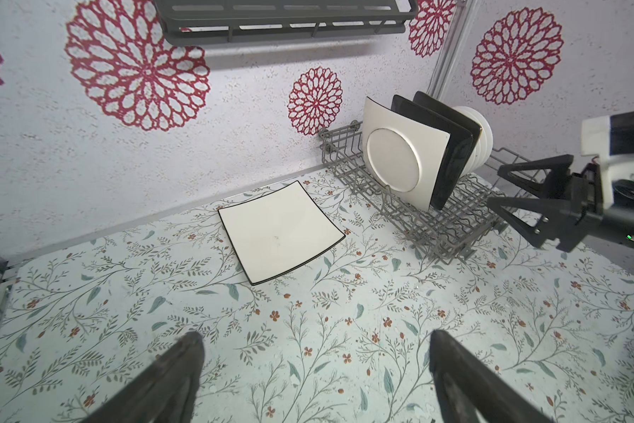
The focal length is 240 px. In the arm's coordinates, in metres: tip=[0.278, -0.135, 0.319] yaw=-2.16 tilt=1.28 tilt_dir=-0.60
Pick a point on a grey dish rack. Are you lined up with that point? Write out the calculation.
Grey dish rack: at (196, 21)
Spot straight below the gripper: below the picture
Offset right in the picture ≈ -0.166 m
Offset up in the picture ≈ 0.375 m
Picture right, in the arm's axes = (cos(yaw), sin(yaw)) = (cos(-2.16), sin(-2.16)) = (-0.556, -0.831)
Picture up, in the arm's axes = (-sin(yaw), cos(yaw)) = (0.831, -0.556)
Move = offset right × picture right + offset up × picture up = -0.166 × (-0.556, -0.831) + 0.375 × (0.831, -0.556) = (0.404, -0.071) m
New position = tip + move = (0.278, -0.135) + (0.404, -0.071) = (0.682, -0.206) m
Distance to move = √(0.404² + (-0.071)²) = 0.410 m
Lined up (within 0.02 m)? 0.410 ≥ 0.02, so no
